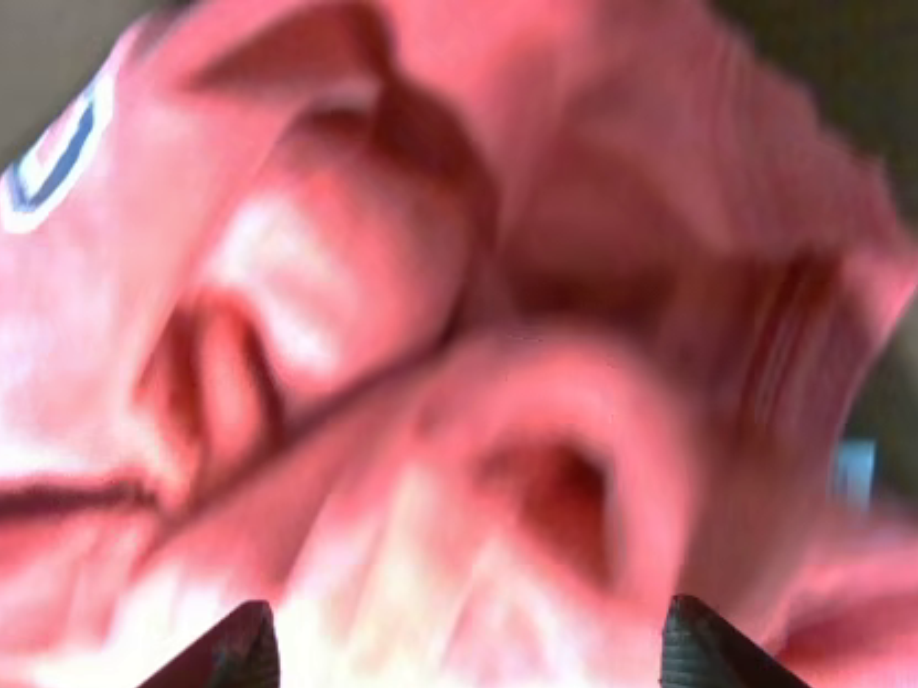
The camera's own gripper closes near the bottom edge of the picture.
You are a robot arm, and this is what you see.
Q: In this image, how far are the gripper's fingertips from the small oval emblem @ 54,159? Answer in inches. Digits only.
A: 5.8
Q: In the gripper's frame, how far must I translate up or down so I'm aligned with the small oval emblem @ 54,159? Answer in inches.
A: up 2.1
